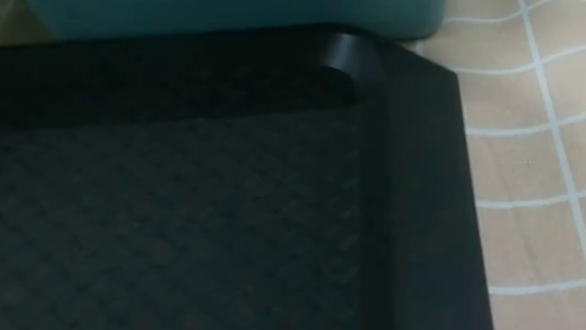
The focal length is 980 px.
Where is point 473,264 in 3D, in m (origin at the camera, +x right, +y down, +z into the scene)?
(0.050, 0.028, 0.270)

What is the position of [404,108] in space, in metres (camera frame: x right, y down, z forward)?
(0.038, -0.019, 0.329)

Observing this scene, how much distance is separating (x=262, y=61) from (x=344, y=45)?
1.34 inches

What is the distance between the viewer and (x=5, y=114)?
1.336 ft

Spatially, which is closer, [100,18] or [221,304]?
[221,304]

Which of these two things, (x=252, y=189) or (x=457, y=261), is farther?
(x=252, y=189)

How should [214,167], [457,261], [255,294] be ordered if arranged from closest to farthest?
[457,261]
[255,294]
[214,167]

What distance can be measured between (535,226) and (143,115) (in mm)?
162

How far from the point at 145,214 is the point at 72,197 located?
3.0 cm

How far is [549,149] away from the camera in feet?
1.145

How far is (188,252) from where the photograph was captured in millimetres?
331

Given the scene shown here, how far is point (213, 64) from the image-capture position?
40.0cm

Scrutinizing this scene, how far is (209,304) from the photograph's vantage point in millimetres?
312

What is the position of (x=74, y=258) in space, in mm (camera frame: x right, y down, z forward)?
(-71, 30, 336)

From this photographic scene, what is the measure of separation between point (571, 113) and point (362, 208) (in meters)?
0.092

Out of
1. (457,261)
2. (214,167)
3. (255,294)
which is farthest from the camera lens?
(214,167)

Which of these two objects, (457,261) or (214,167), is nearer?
(457,261)

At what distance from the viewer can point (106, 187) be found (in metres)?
0.364

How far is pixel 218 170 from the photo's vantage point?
36.3cm

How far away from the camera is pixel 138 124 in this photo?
0.391 meters

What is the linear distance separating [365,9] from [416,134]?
0.100 m

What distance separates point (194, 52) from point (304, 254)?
117 mm

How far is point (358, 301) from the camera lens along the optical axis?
0.997ft
